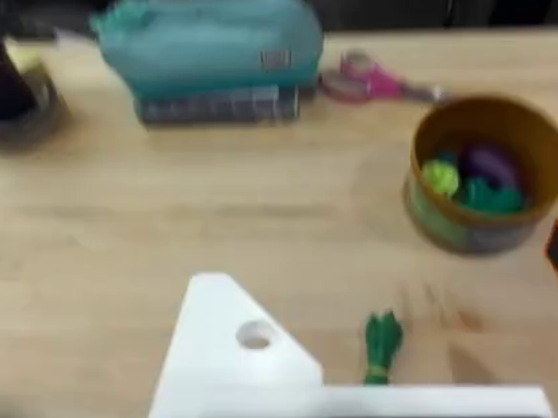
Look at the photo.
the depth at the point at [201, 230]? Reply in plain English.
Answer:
Roughly 52.3 cm.
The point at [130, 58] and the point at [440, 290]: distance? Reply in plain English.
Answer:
I get 40.0 cm.
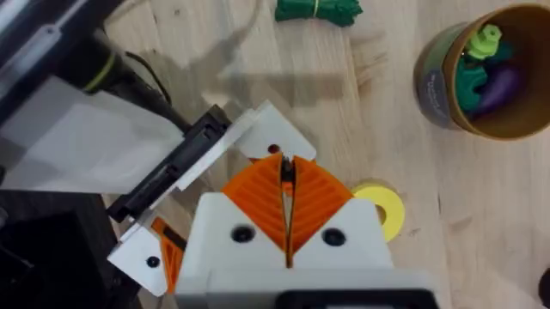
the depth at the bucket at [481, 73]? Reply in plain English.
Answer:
Roughly 36.4 cm.
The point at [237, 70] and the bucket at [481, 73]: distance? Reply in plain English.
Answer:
I get 28.8 cm.
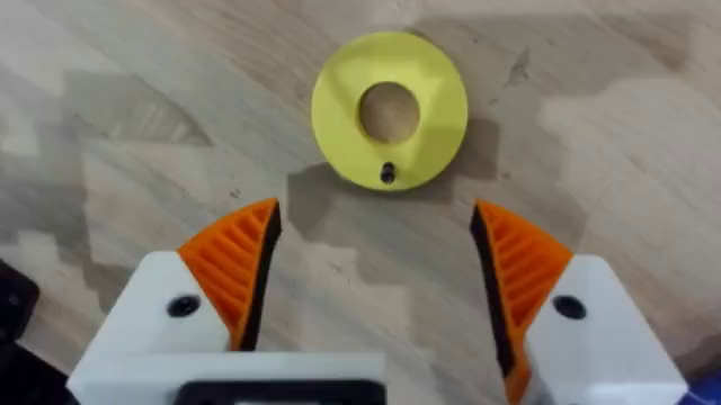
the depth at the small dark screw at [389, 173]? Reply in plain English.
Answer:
Roughly 23.6 cm.
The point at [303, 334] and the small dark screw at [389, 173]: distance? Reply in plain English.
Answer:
I get 14.7 cm.
